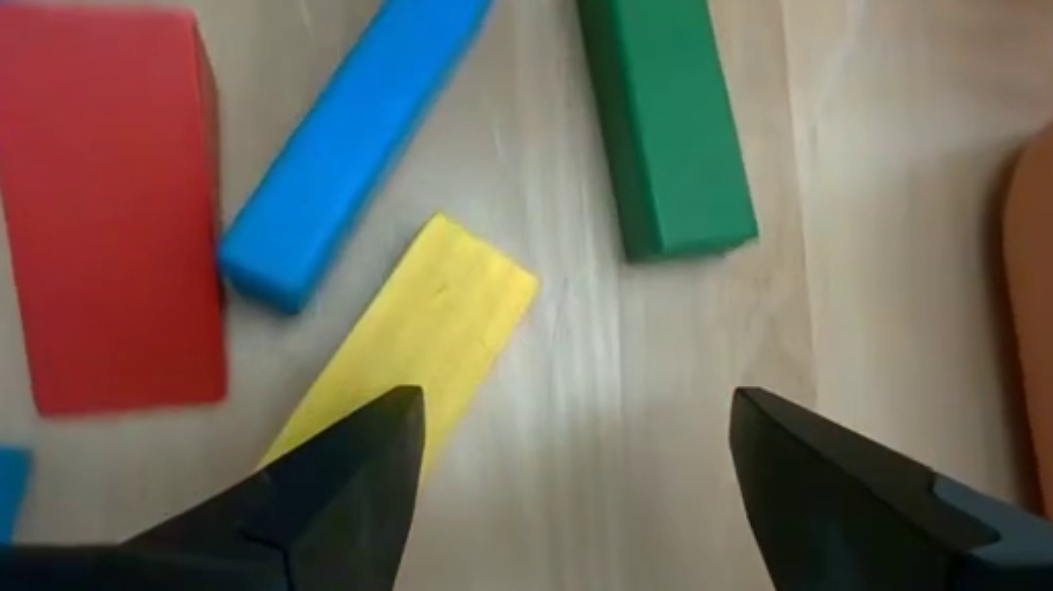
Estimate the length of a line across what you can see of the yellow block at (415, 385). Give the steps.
Actual size ≈ 2.3 cm
Edge pixels: (346, 337), (460, 416)
Apparent size = sqrt((460 - 346)^2 + (416 - 337)^2) = 139 px
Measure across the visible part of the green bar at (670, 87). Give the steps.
Actual size ≈ 2.7 cm
Edge pixels: (596, 102), (724, 77)
Apparent size = sqrt((724 - 596)^2 + (102 - 77)^2) = 130 px
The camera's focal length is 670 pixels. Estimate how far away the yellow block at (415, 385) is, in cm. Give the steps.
Distance from the camera = focal length * actual size / apparent size = 670 * 2.3 / 139 = 11.1 cm
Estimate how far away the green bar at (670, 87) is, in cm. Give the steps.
Distance from the camera = focal length * actual size / apparent size = 670 * 2.7 / 130 = 13.9 cm
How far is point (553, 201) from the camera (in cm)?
13.9
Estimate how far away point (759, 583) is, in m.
0.14
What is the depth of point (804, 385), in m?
0.15
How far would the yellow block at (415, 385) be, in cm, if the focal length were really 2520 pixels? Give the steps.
Distance from the camera = focal length * actual size / apparent size = 2520 * 2.3 / 139 = 41.7 cm
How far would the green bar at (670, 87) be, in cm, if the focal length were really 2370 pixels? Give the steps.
Distance from the camera = focal length * actual size / apparent size = 2370 * 2.7 / 130 = 49.2 cm
